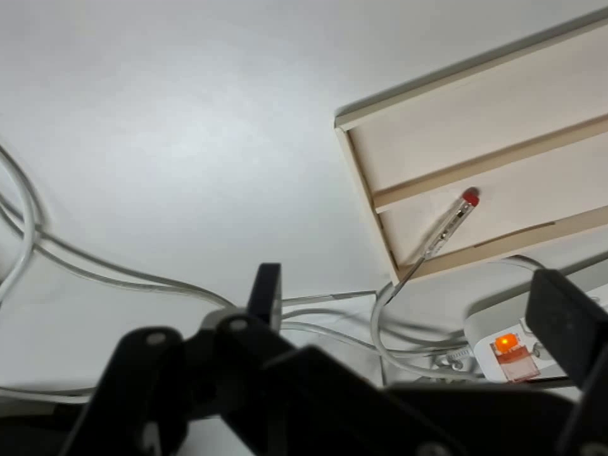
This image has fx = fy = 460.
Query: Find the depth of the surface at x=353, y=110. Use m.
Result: about 0.404 meters
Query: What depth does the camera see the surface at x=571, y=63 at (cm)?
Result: about 37.4 centimeters
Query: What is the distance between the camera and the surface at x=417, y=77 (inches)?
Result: about 15.2 inches
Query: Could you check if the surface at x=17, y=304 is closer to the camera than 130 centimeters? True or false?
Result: true
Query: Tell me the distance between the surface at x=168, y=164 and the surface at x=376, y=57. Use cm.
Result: about 20.8 centimeters
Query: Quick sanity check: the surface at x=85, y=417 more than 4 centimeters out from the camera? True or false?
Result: true
